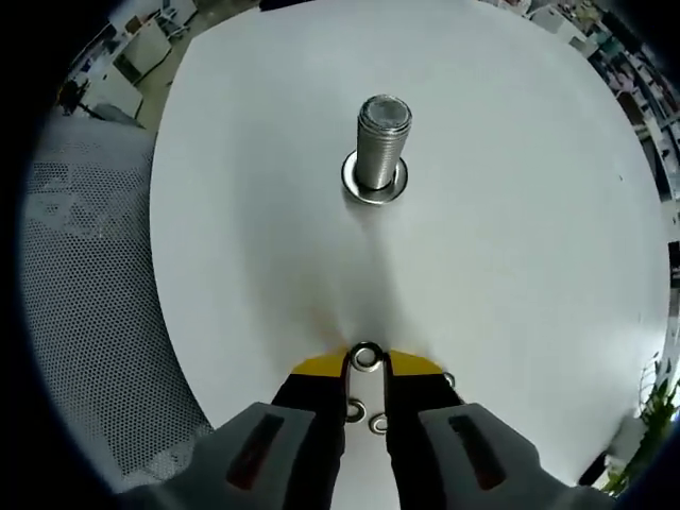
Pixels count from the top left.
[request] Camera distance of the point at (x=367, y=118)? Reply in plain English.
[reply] About 0.071 m.
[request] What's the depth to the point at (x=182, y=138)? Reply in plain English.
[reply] I'd estimate 0.144 m.
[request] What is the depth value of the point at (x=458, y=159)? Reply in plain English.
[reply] Depth: 0.141 m.
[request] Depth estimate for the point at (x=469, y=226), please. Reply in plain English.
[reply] 0.136 m from the camera.
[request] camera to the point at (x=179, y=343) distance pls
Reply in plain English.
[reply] Depth: 0.126 m.
